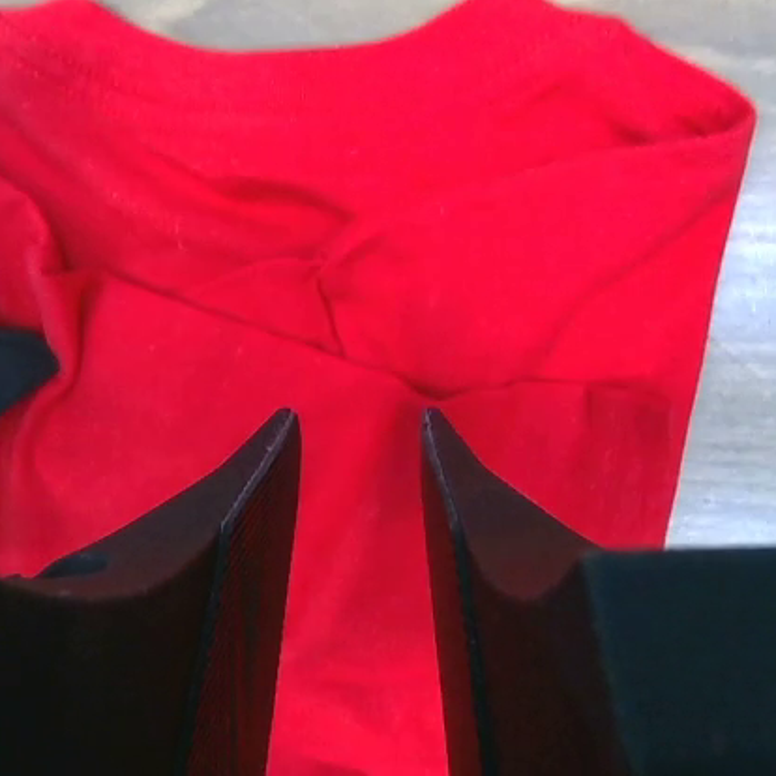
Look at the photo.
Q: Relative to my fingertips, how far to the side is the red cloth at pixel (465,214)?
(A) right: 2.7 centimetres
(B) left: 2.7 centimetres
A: (A)
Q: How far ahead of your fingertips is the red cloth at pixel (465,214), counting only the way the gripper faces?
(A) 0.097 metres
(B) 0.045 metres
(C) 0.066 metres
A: (C)
